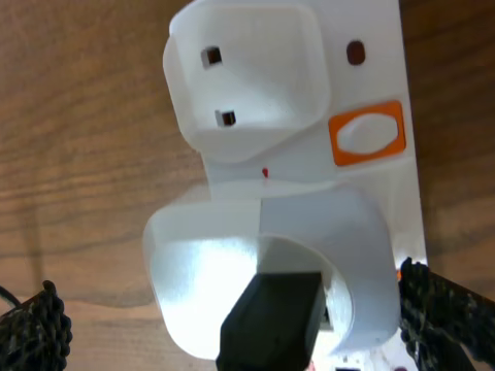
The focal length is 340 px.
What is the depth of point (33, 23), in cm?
14.9
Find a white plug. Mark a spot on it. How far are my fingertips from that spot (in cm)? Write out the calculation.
Where the fingertips would meet: at (217, 306), depth ≈ 9.5 cm
White plug: at (245, 65), depth ≈ 9.5 cm
Forward = object depth - fingertip depth = 9.5 - 9.5 = 0.0 cm
Right of the fingertips ≈ 0.8 cm
Down from the fingertips ≈ -6.9 cm
Distance = √(forward² + right² + down²) = √(0.0² + 0.8² + (-6.9)²) = 6.9 cm
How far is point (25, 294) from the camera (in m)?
0.209
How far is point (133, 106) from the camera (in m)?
0.146
